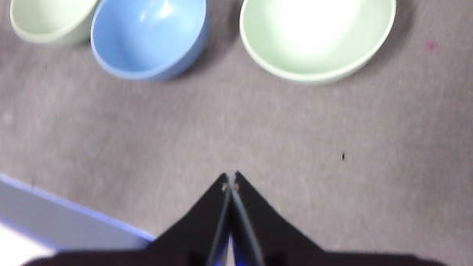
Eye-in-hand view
Vertical end effector aim correction toward the green bowl at (318, 9) (wrist cam) - Up.
the green bowl at (318, 9) lateral side vs the fingertips - Right.
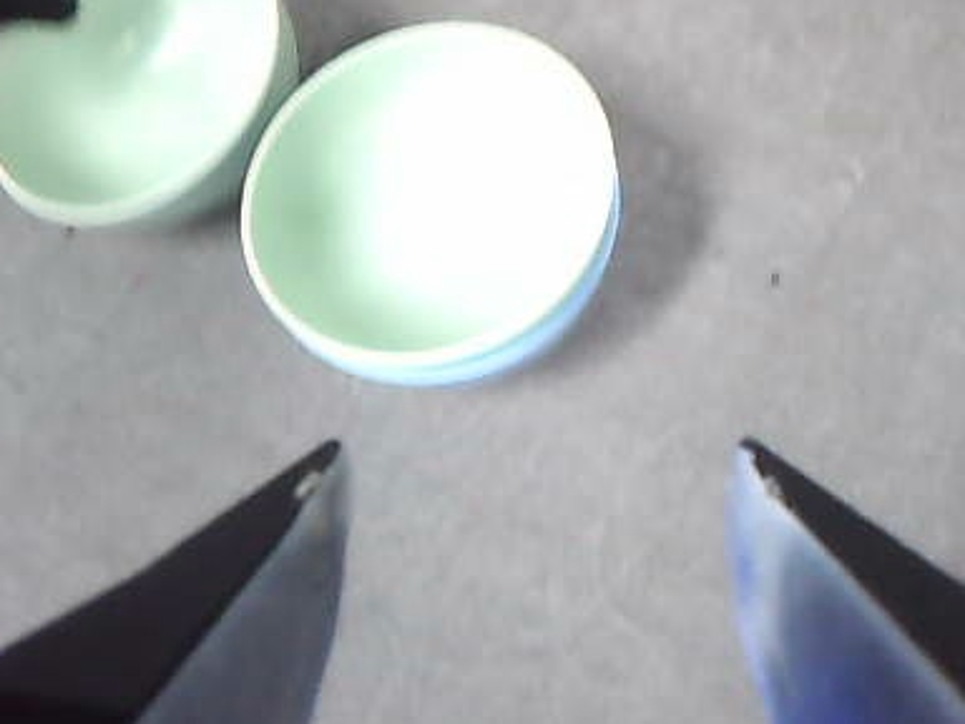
the green bowl at (124, 114) lateral side vs the fingertips - Left.
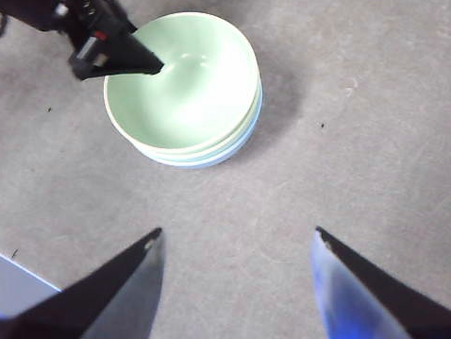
the green bowl at (182, 110) lateral side vs the fingertips - Left.
